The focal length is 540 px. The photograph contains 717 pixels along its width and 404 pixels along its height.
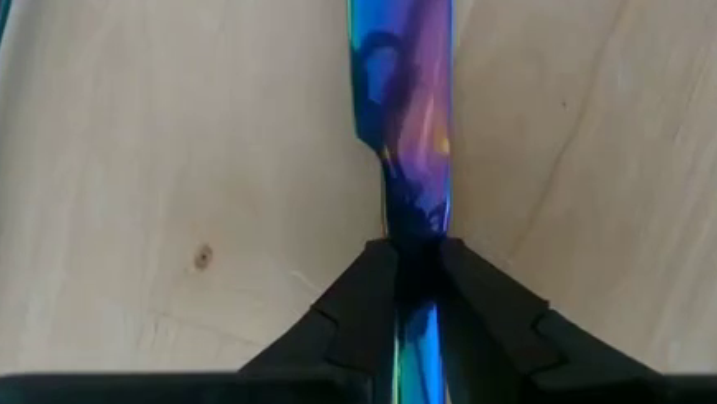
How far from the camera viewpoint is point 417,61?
0.103 metres

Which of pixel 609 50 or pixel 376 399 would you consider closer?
pixel 376 399

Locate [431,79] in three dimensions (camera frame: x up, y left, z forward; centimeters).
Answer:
(2.4, -1.4, 10.4)

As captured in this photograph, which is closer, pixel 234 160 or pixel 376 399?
pixel 376 399

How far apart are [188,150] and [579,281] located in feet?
0.291

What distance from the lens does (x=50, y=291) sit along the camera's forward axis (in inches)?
4.81

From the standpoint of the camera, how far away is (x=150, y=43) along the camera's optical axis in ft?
0.367

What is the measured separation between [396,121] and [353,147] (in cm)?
1.3

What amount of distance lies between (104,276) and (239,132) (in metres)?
0.045

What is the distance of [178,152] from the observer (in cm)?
11.6

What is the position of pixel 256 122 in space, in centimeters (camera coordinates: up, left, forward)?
(1.7, 2.2, 11.3)

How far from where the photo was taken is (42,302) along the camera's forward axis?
0.123 metres

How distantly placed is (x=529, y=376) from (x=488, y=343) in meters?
0.012

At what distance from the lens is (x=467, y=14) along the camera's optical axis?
10.6 centimetres

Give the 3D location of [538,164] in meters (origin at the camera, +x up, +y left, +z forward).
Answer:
(0.008, -0.038, 0.111)

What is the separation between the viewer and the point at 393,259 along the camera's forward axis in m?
0.095

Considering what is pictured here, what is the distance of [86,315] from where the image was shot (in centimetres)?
12.3

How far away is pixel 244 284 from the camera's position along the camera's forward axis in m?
0.120

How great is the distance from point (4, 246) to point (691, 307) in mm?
151

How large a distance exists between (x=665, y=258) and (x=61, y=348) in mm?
136

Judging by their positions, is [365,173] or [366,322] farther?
[365,173]
